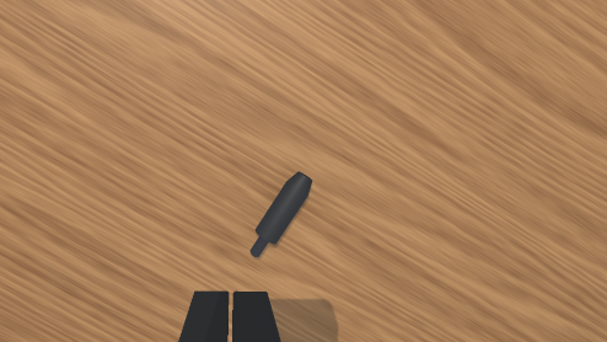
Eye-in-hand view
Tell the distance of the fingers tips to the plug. approx. 9.6 cm
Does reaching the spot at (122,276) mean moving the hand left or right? left
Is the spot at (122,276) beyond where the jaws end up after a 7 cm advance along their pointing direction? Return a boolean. true
